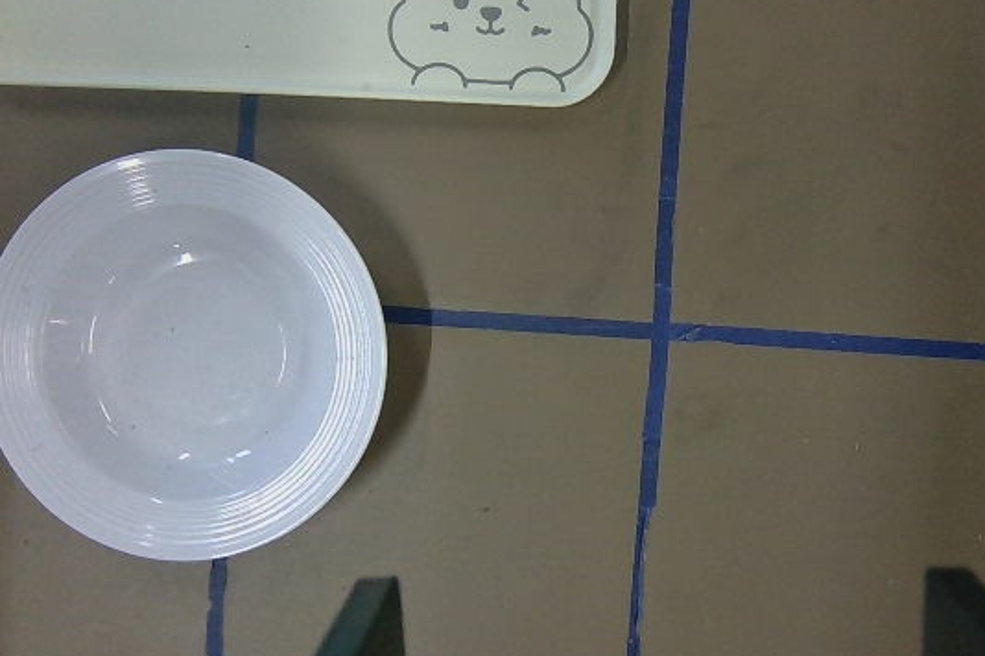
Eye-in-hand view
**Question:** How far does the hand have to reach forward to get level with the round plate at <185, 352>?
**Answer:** 33.3 centimetres along the approach axis.

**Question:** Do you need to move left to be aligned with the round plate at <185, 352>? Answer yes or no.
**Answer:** Yes

